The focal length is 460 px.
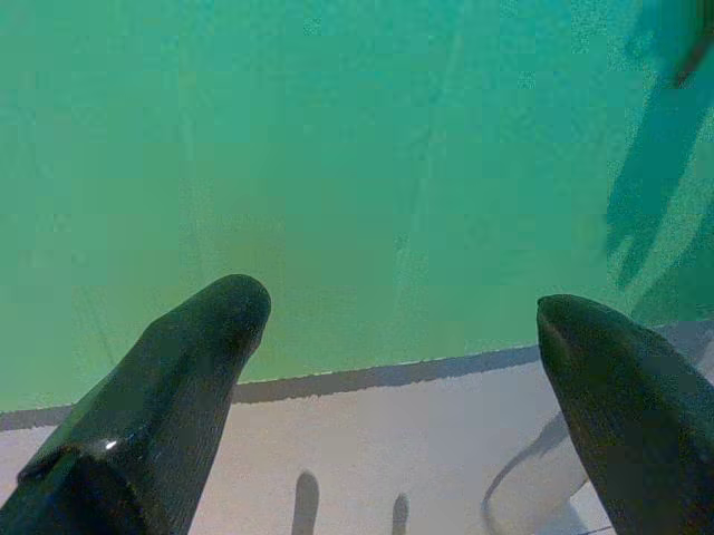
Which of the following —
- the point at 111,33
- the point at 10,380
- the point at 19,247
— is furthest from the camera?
the point at 10,380

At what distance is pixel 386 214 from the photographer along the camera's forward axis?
0.590 feet

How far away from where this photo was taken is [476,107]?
160 mm

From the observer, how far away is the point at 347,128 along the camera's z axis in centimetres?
15.0

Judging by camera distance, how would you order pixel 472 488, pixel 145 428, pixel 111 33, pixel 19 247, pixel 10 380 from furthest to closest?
pixel 472 488, pixel 10 380, pixel 19 247, pixel 111 33, pixel 145 428

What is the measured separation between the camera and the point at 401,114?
0.15 meters

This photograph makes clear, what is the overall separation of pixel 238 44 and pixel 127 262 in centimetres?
8.3

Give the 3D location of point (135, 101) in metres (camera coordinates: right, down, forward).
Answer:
(-0.062, -0.046, 0.123)

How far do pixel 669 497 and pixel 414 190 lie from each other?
13.1 centimetres

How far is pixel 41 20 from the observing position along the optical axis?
10.6 cm

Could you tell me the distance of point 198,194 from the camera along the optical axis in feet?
0.48

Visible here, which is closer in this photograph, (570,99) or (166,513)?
(166,513)

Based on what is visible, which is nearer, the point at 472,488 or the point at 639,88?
the point at 639,88

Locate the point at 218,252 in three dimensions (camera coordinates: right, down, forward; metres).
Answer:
(-0.052, -0.007, 0.165)

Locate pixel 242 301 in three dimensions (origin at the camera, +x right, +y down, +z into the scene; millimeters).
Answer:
(-24, 6, 93)

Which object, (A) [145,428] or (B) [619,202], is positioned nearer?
(A) [145,428]

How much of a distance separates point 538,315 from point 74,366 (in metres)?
0.18

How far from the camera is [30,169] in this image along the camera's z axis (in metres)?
0.13

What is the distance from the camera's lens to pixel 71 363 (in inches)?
7.17

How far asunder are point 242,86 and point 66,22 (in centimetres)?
4.3

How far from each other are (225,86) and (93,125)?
0.04 m

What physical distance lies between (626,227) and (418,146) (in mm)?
118

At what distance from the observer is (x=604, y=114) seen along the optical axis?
0.565ft
